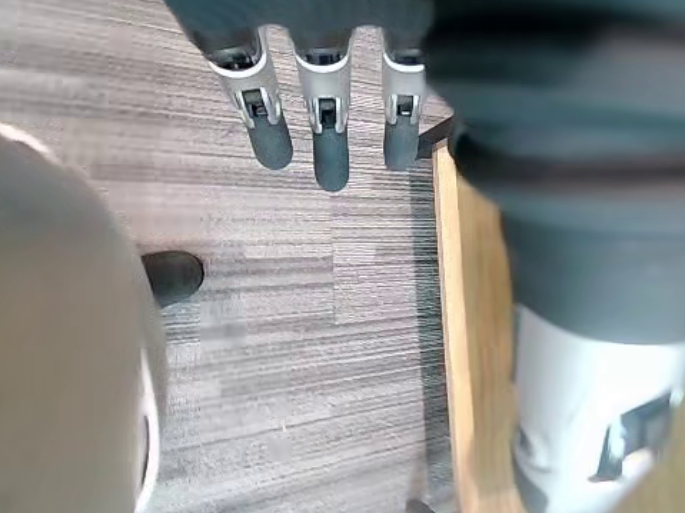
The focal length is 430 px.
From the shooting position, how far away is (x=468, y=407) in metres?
0.566

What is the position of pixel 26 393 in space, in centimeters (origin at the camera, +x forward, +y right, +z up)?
(11.0, -7.9, -3.4)

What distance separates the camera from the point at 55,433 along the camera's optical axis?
11.7 cm

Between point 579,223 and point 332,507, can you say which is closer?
point 579,223

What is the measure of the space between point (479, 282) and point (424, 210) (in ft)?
0.511

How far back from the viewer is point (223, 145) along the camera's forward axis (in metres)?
0.548

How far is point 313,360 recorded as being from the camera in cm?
58.1

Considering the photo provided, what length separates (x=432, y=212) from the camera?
2.255ft

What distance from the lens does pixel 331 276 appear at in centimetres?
60.1

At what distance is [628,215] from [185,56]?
583 millimetres

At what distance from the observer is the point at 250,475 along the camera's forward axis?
0.536 meters

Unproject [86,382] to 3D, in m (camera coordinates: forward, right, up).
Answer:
(0.133, -0.077, -0.038)

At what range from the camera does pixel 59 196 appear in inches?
6.10

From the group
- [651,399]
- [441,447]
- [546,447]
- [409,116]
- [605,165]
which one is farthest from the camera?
[441,447]

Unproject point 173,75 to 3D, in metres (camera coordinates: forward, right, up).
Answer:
(0.527, -0.207, 0.223)

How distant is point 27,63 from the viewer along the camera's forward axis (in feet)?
1.525

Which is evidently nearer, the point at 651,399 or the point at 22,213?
the point at 651,399

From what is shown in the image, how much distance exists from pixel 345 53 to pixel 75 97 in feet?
1.609

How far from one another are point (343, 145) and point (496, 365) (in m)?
0.516

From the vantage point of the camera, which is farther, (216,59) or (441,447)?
(441,447)

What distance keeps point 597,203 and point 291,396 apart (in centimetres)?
54.7

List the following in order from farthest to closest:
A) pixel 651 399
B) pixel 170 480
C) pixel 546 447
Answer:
1. pixel 170 480
2. pixel 546 447
3. pixel 651 399

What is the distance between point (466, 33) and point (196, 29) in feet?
0.165
